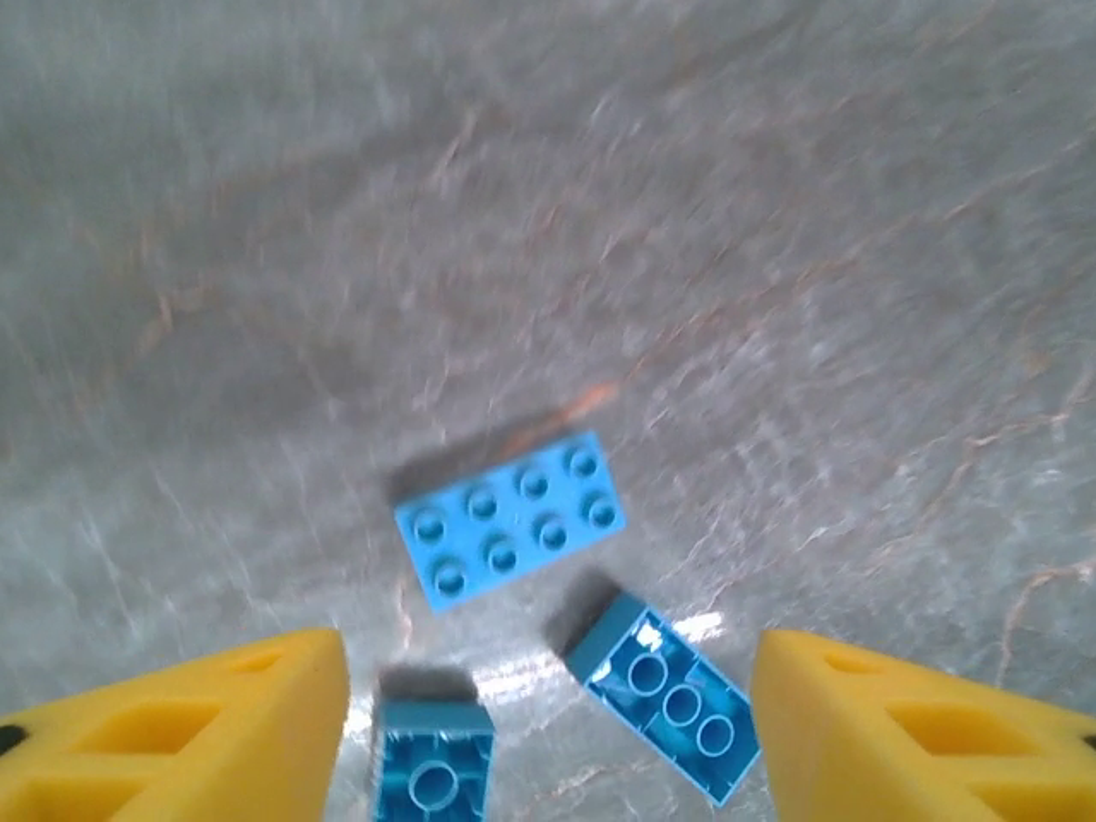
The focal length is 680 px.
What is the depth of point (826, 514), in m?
0.25
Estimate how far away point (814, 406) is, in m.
0.25
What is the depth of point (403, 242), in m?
0.21
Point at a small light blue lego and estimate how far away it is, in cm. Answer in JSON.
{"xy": [634, 663], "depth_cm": 20.3}
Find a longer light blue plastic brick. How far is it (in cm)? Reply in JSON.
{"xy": [488, 530], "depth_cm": 19.4}
